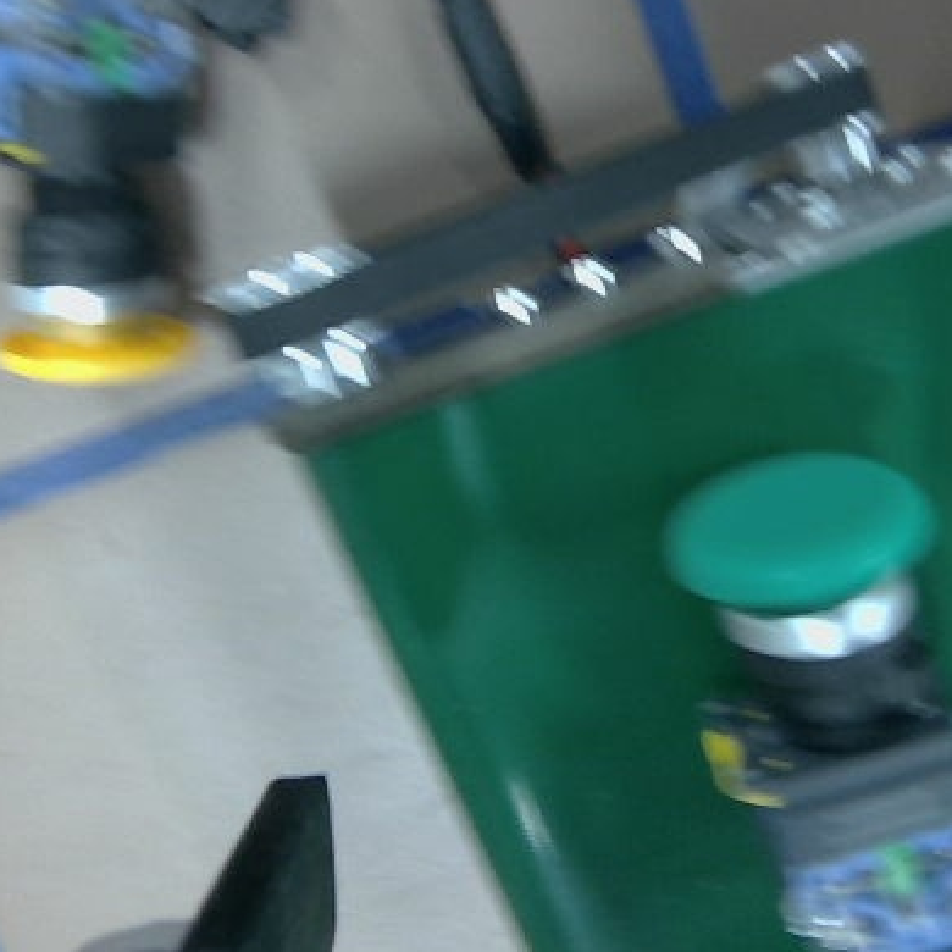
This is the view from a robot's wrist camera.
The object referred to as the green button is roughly 4 cm long.
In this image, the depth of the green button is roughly 18 cm.
